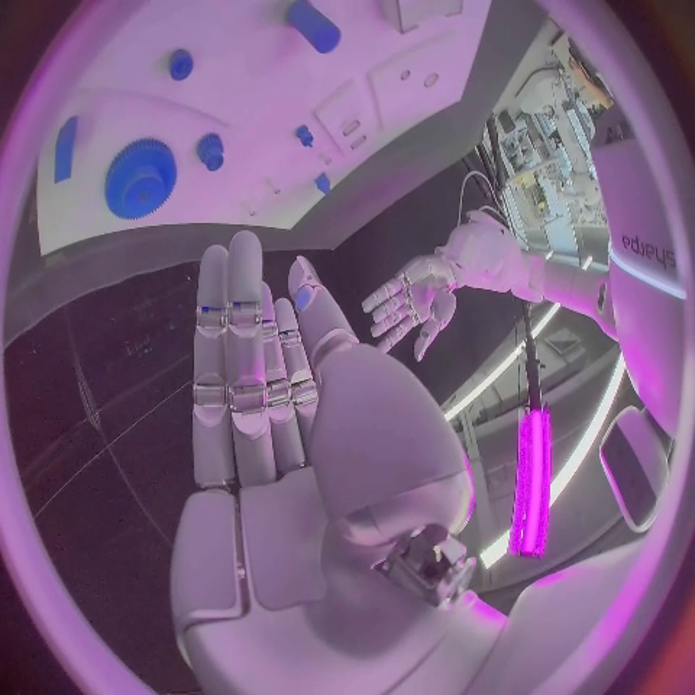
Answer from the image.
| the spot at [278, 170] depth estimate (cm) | 20.5 |
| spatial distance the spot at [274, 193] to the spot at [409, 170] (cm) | 38.5 |
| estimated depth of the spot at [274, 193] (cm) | 24.4 |
